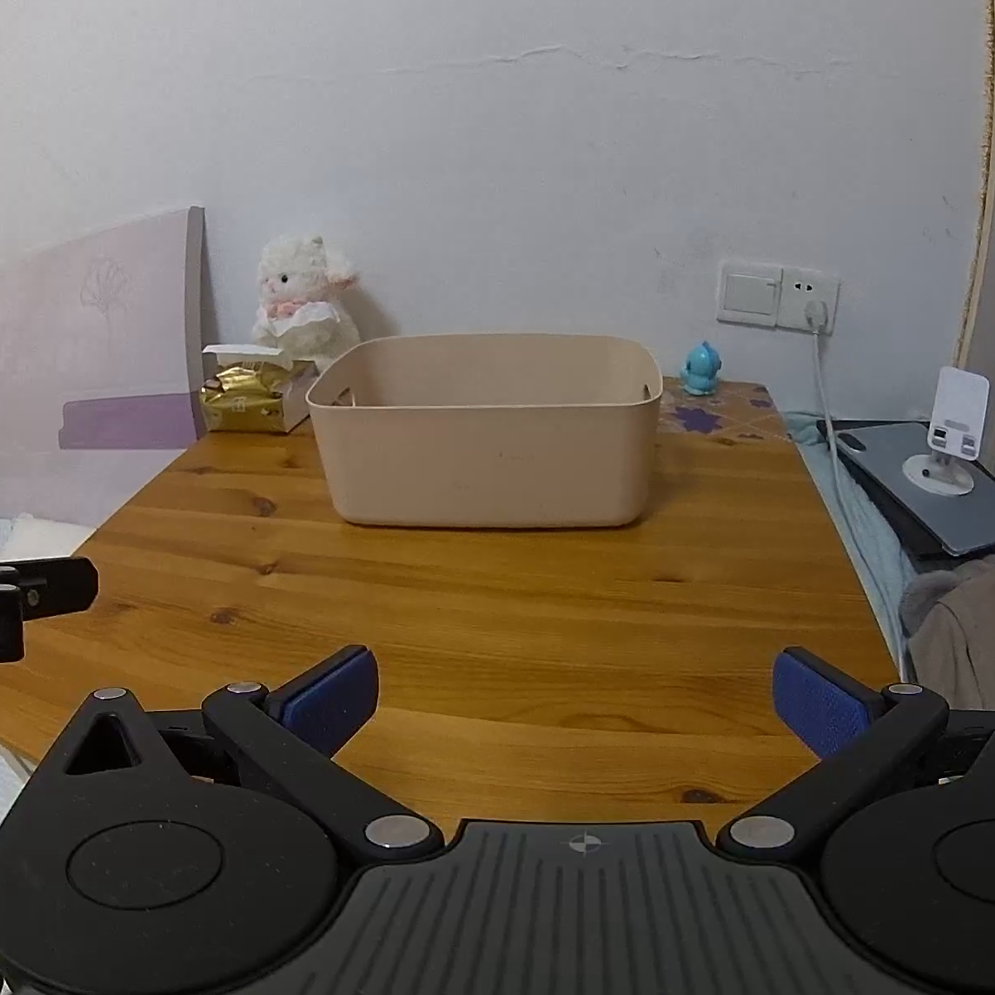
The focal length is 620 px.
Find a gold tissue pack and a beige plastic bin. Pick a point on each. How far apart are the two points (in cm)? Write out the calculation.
Gold tissue pack: at (249, 401), depth ≈ 67.5 cm
Beige plastic bin: at (489, 434), depth ≈ 46.1 cm
Gap in the image plane ≈ 35.3 cm
Depth gap = 67.5 - 46.1 = 21.4 cm
Distance = √(gap in the image plane² + depth gap²) = √(35.3² + 21.4²) = 41.3 cm
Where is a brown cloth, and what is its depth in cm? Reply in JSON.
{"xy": [994, 624], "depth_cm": 53.8}
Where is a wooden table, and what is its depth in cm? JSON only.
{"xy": [464, 616], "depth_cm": 43.4}
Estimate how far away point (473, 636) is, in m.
0.416
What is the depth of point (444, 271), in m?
0.821
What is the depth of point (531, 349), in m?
0.633
